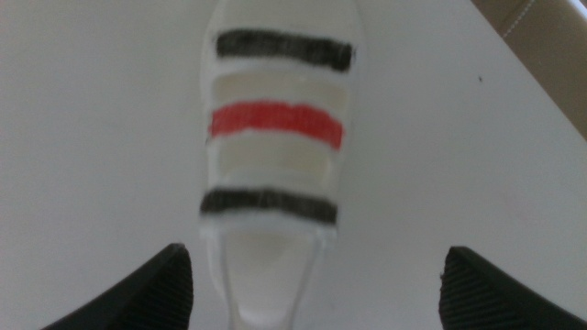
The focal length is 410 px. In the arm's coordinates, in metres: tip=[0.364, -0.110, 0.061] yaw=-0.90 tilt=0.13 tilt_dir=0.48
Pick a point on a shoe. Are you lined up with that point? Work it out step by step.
Shoe: at (276, 148)
Spot straight below the gripper: (307, 242)
Gap right in the picture ≈ -0.010 m
Gap up in the picture ≈ 0.037 m
Picture right, in the arm's axes = (cos(yaw), sin(yaw)) = (cos(-0.90), sin(-0.90)) = (0.622, -0.783)
Picture up, in the arm's axes = (-sin(yaw), cos(yaw)) = (0.783, 0.622)
Move = gap right × picture right + gap up × picture up = -0.010 × (0.622, -0.783) + 0.037 × (0.783, 0.622) = (0.023, 0.031) m
New position = tip + move = (0.364, -0.110) + (0.023, 0.031) = (0.387, -0.079) m
Length of the move = √(0.023² + 0.031²) = 0.039 m
Lined up (within 0.02 m)? 0.039 ≥ 0.02, so no
